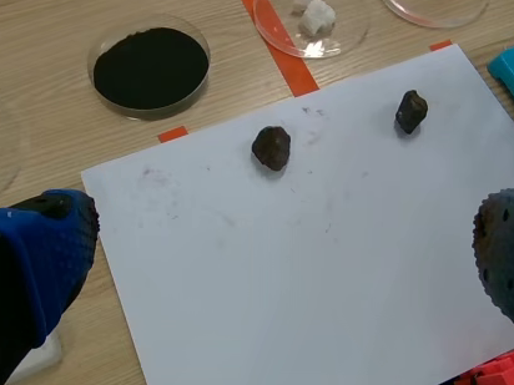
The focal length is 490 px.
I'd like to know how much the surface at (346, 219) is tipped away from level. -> 0°
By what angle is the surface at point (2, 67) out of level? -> 0°
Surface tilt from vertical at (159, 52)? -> 88°
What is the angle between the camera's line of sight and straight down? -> 26°
